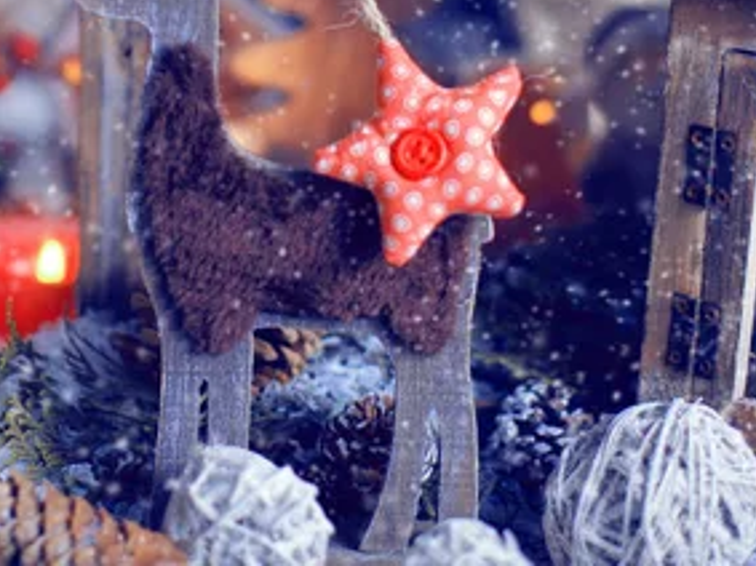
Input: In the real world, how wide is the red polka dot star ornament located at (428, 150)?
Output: approx. 6.6 cm
